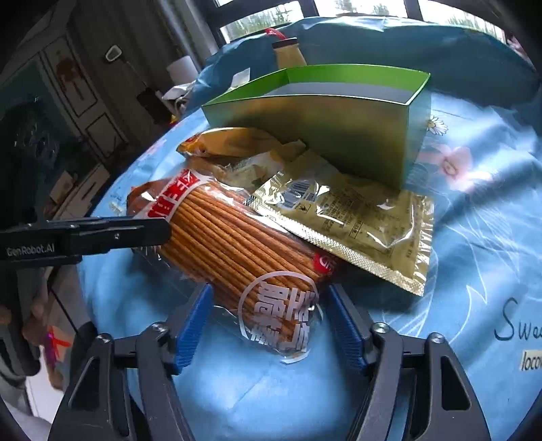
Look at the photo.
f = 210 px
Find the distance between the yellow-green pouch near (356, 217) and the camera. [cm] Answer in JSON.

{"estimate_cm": 12.2}

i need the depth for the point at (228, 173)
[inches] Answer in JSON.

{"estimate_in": 6.9}

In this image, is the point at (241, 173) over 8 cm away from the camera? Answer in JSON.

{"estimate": true}

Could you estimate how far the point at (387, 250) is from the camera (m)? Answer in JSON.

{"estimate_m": 0.106}

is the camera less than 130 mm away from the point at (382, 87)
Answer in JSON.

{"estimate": false}

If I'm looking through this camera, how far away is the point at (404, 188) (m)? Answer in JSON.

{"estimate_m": 0.141}

